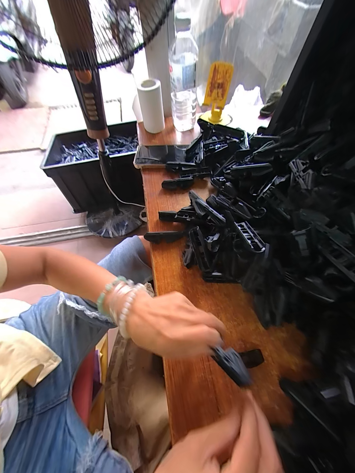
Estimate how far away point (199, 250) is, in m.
0.288
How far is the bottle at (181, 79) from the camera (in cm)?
45.5
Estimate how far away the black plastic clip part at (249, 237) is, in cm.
26.3
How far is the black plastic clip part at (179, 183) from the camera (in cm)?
40.9
